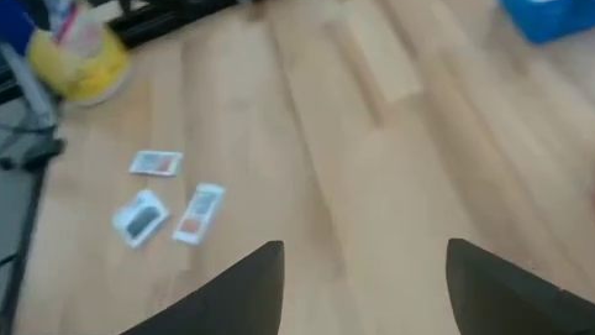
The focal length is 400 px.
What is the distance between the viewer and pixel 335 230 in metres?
0.35

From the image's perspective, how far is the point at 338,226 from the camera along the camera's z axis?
0.35 m

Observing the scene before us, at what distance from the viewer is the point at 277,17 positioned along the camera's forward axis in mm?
571

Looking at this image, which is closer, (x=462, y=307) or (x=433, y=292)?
(x=462, y=307)

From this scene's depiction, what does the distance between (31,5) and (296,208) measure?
0.26 m

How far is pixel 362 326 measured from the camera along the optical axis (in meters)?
0.29

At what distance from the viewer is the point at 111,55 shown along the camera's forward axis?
22.58 inches

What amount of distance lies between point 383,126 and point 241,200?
0.16 metres

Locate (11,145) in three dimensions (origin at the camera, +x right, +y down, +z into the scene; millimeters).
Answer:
(-410, -31, 611)

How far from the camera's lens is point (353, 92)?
440mm

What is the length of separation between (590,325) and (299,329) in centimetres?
27.7

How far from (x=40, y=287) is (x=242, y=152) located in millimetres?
250

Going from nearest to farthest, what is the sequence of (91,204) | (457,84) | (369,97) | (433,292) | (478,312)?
(478,312) < (433,292) < (457,84) < (369,97) < (91,204)

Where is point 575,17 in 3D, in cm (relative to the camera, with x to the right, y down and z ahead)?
(26.9, -14.5, 36.8)

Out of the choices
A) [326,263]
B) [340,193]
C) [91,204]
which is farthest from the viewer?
[91,204]

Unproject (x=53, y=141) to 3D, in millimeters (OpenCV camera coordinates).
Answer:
(-324, -34, 561)

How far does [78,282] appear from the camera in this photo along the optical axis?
1.361 ft

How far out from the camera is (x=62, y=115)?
0.61 m

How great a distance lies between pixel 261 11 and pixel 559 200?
46.8 centimetres

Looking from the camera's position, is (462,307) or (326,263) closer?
(462,307)

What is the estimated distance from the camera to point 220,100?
507mm

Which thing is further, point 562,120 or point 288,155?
point 288,155

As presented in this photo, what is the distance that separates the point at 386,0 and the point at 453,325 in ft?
1.34
